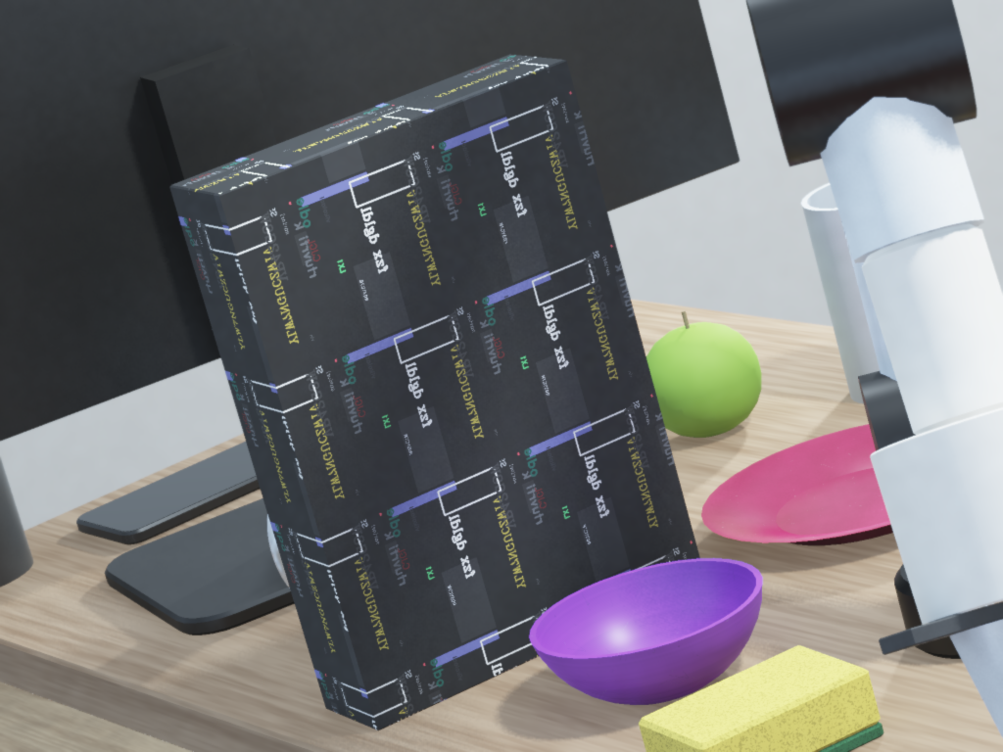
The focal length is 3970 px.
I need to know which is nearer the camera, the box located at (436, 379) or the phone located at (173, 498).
The box
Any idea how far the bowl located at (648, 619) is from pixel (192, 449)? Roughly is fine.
9 feet
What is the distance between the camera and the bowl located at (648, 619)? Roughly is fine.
6 feet
